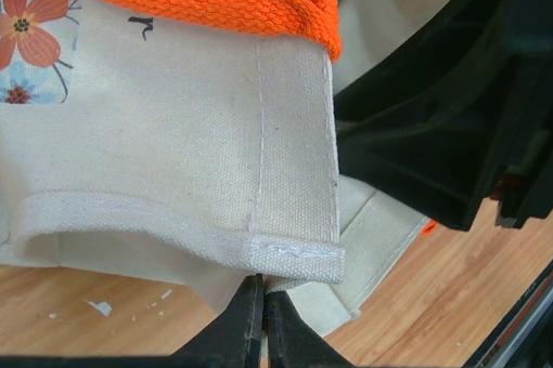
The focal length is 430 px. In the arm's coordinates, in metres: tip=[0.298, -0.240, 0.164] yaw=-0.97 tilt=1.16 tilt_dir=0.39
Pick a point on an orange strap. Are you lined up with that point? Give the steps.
Orange strap: at (268, 4)
Going straight down, the gripper lands at: (264, 289)
Error right in the image ≈ -0.020 m
Error up in the image ≈ 0.078 m
Image right, in the arm's axes = (cos(yaw), sin(yaw)) = (cos(-0.97), sin(-0.97)) = (0.565, -0.825)
Image up, in the arm's axes = (-sin(yaw), cos(yaw)) = (0.825, 0.565)
Move = error right × image right + error up × image up = -0.020 × (0.565, -0.825) + 0.078 × (0.825, 0.565) = (0.053, 0.061) m
New position = tip + move = (0.298, -0.240) + (0.053, 0.061) = (0.351, -0.179) m
Distance to move = √(0.053² + 0.061²) = 0.081 m
Lined up (within 0.02 m)? 0.081 ≥ 0.02, so no
